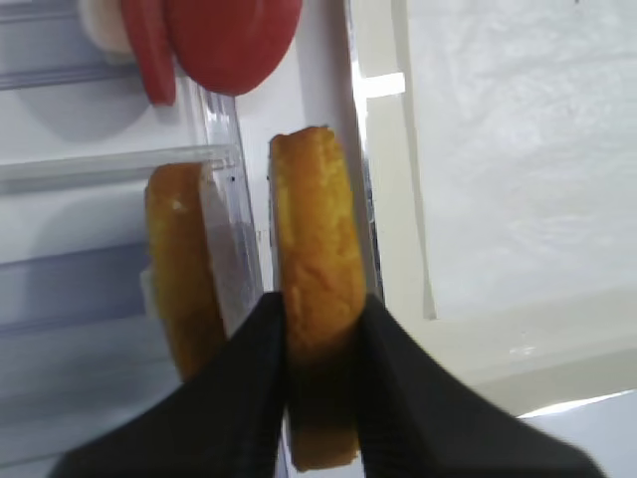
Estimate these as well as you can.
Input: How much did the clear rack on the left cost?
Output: I can't tell its price from the photo.
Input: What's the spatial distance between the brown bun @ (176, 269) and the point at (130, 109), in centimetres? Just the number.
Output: 11.6
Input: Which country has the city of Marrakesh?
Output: Marrakesh is in Morocco.
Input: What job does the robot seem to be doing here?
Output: Handling sandwich-like food pieces
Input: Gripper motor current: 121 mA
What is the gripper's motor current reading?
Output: 121 mA
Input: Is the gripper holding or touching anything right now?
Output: It seems to be gripping a golden-brown, bread-like piece.
